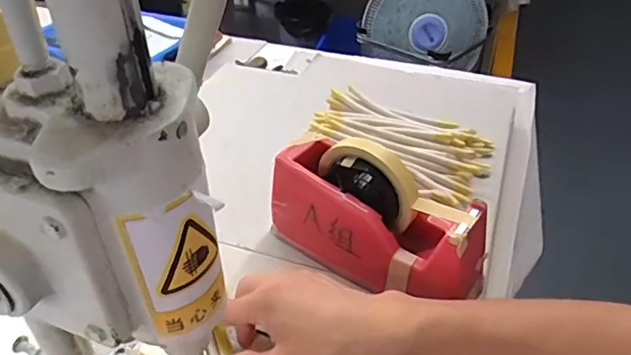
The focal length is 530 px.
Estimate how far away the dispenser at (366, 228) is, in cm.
47.8
